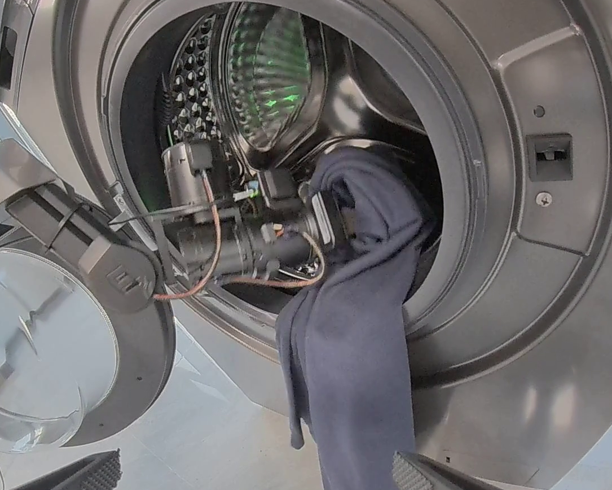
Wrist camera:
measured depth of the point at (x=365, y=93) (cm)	39.7
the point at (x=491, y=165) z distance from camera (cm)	13.9
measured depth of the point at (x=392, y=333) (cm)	22.1
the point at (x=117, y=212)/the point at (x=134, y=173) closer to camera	point at (x=134, y=173)
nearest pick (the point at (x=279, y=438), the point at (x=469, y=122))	point at (x=469, y=122)
